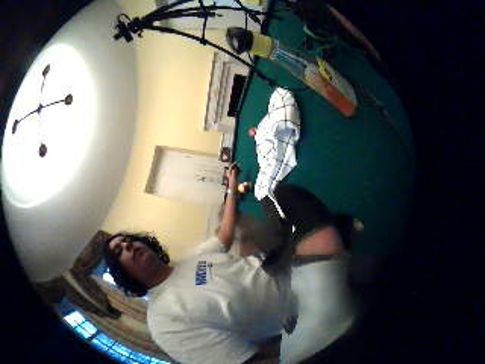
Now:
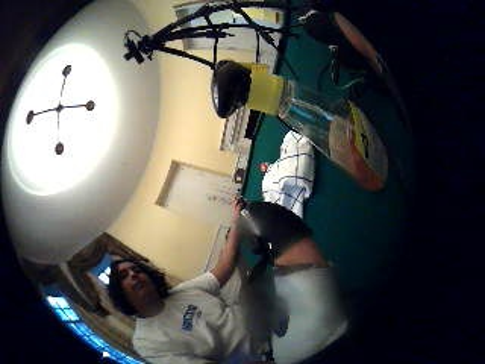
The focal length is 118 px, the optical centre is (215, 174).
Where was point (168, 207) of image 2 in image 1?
[158, 193]
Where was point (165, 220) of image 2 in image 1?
[157, 207]
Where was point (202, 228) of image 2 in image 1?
[194, 209]
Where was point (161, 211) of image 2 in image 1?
[151, 199]
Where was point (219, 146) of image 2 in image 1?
[202, 126]
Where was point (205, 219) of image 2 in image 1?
[196, 200]
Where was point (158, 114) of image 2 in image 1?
[137, 100]
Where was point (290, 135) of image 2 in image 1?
[275, 93]
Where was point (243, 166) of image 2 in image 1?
[228, 144]
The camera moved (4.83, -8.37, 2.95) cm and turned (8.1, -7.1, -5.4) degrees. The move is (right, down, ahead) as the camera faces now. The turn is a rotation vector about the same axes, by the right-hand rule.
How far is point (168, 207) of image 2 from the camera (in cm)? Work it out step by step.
Same point in image 1: (158, 193)
Lens distortion: small
Without the rotation = (158, 193) rotated by (-8.1, 7.1, 5.4) degrees = (171, 204)
Parallax in x = 171 − 168 = 3 px, too small to triangulate
Estimated depth ≈ 320.1 cm
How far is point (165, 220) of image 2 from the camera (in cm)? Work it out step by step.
Same point in image 1: (157, 207)
Lens distortion: too large to triangulate
Estimated depth ≈ 283.8 cm
